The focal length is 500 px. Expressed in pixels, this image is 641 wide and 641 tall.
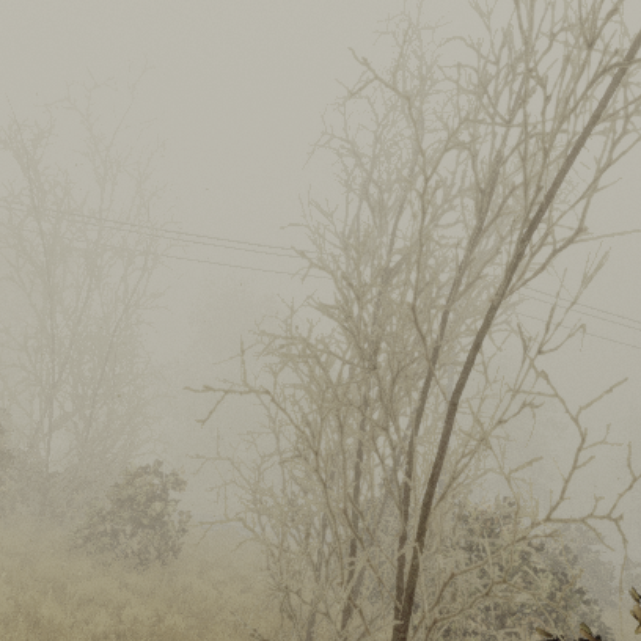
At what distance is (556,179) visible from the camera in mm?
3982

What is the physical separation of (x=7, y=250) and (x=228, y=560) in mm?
30469

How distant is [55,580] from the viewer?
33.4ft

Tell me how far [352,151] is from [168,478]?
33.5 ft

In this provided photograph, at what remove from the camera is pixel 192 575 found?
1222cm

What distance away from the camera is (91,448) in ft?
59.7

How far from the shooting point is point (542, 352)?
12.0 ft

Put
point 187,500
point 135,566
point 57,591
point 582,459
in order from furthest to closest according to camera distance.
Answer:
1. point 582,459
2. point 187,500
3. point 135,566
4. point 57,591

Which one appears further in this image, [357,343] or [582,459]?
[582,459]

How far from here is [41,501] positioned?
58.0 feet

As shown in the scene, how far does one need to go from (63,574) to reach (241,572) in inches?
215

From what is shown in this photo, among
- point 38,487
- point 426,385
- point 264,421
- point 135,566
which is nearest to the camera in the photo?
point 426,385

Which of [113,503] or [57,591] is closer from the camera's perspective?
[57,591]

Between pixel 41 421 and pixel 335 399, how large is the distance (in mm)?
15452

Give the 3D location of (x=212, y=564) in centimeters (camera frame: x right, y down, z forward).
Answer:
(-298, 670, 1383)

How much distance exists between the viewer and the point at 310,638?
8796 mm

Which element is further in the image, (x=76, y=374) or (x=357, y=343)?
(x=76, y=374)

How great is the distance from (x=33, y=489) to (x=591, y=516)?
60.2 feet

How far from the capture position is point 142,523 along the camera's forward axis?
1366 cm

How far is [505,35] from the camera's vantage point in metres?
4.99

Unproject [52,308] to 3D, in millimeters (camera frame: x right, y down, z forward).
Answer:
(-9021, -407, 16546)
